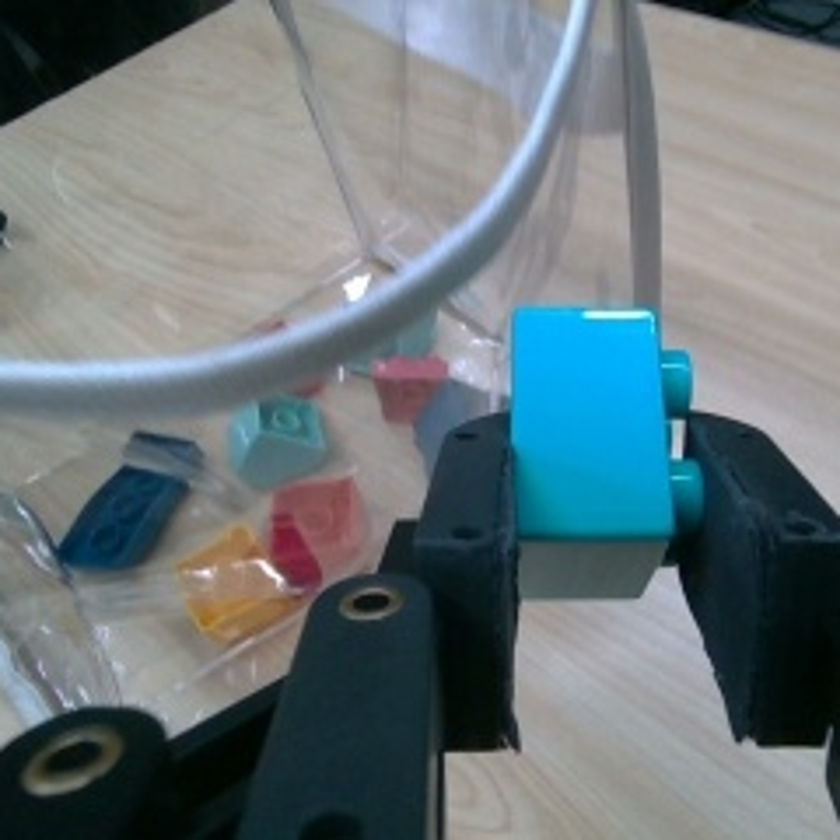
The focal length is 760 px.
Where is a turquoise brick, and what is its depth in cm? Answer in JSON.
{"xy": [589, 442], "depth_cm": 9.7}
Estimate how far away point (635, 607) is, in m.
0.277
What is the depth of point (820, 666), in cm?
7.5
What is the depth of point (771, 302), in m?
0.362
